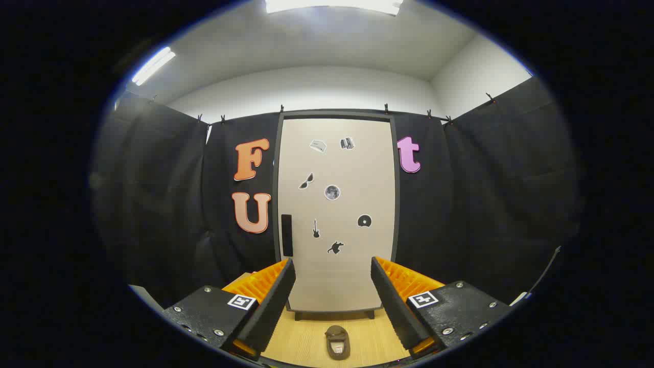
[request] What distance separates the tall beige shoe cabinet at x=337, y=214 from the camera? Measure in centimeters. Answer in a sentence.
[reply] The range from the camera to the tall beige shoe cabinet at x=337, y=214 is 46.5 cm.
[request] Find out if the black vertical handle at x=287, y=235 is farther than 56 cm from the camera
True or false?
[reply] false
[request] distance from camera to the spot at x=457, y=253? Measure in centimeters. Answer in a sentence.
[reply] The distance between the camera and the spot at x=457, y=253 comes out to 88.2 cm.
[request] Tell me if the spot at x=418, y=130 is beyond 50 cm from the camera. True or false?
[reply] true
[request] Does the spot at x=239, y=191 fall at a range of less than 40 cm from the camera? True or false?
[reply] false
[request] How far from the camera would you say the spot at x=426, y=302 is? Measure in centimeters. Answer in a sentence.
[reply] Measured from the camera, the spot at x=426, y=302 is 6.0 cm away.
